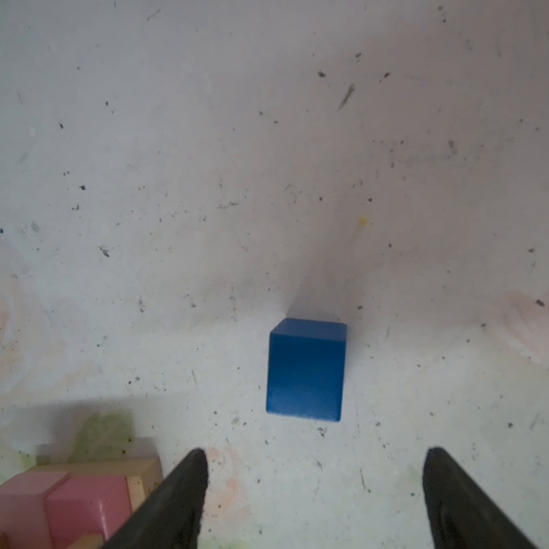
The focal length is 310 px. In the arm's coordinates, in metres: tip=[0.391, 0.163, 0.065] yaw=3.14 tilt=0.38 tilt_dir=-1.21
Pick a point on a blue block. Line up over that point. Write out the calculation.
Blue block: pixel (306, 370)
Going straight down, the gripper lands at: (322, 424)
Offset right in the picture ≈ -0.006 m
Offset up in the picture ≈ 0.019 m
Picture right, in the arm's axes = (cos(yaw), sin(yaw)) = (cos(3.14), sin(3.14)) = (-1.000, 0.002)
Picture up, in the arm's axes = (-sin(yaw), cos(yaw)) = (-0.002, -1.000)
Move = offset right × picture right + offset up × picture up = -0.006 × (-1.000, 0.002) + 0.019 × (-0.002, -1.000) = (0.006, -0.019) m
Target = tip + move = (0.391, 0.163) + (0.006, -0.019) = (0.397, 0.144) m
Length of the move = √(0.006² + (-0.019)²) = 0.01992 m
Lined up before moving (within 0.02 m)? 0.01992 < 0.02, so yes
